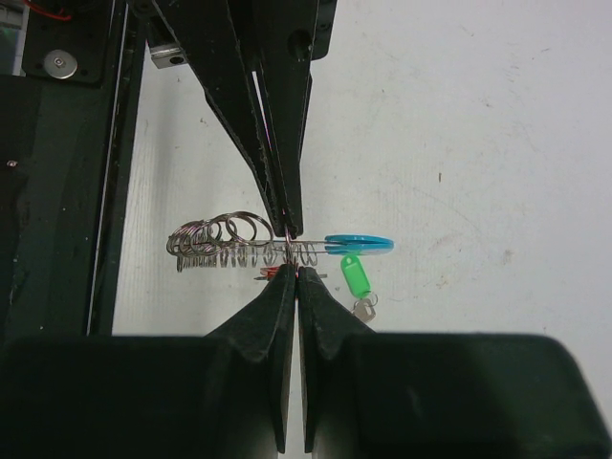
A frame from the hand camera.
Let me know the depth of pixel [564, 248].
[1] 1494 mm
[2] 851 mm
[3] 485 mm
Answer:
3
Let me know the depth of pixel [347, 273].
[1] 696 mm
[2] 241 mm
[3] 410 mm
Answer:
3
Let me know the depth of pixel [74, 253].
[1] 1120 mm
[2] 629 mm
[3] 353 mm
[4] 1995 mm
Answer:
3
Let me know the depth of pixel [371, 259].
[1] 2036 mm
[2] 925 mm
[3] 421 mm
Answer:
3
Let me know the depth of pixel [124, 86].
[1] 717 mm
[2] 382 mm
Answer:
2
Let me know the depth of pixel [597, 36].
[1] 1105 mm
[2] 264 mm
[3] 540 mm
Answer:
3
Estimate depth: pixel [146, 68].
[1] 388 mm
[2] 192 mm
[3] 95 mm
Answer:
1
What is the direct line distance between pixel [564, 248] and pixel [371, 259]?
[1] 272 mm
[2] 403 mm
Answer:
1
